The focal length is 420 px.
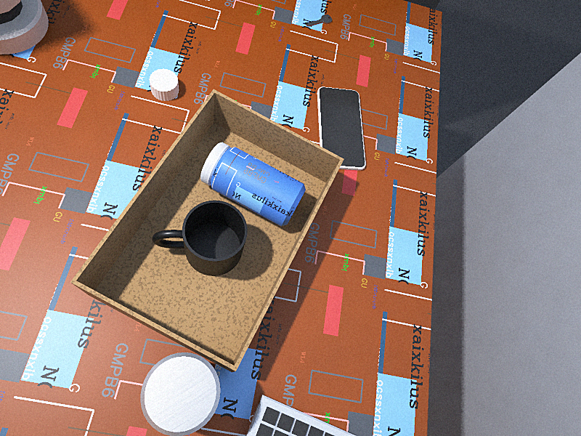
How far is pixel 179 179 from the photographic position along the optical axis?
0.59m

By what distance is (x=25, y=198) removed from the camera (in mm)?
540

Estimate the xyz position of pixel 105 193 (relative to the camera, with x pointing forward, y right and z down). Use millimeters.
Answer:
(562, -249, -33)

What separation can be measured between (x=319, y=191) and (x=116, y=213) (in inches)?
11.16

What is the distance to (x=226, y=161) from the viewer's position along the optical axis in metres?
0.54

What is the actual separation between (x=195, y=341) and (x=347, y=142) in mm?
368

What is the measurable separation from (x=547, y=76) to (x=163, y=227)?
6.542 ft

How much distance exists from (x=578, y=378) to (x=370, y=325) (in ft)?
1.34

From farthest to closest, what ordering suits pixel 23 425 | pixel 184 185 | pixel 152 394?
1. pixel 184 185
2. pixel 23 425
3. pixel 152 394

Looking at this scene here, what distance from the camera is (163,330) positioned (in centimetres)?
44.5

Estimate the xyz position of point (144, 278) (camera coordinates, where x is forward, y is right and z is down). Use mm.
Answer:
(530, -185, 77)

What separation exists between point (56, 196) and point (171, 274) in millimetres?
184

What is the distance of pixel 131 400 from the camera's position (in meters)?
0.48

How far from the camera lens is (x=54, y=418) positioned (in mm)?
462

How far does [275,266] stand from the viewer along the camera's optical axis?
0.57 metres

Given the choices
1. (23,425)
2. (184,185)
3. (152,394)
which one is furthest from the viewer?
(184,185)

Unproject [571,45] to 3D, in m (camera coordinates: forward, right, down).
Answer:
(2.001, 1.347, -0.826)

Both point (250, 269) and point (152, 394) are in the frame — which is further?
point (250, 269)

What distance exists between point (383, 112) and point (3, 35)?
571 mm

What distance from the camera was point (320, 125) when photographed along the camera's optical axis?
65.7cm

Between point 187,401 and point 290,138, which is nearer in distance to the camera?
point 187,401

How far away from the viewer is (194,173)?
59.4 centimetres
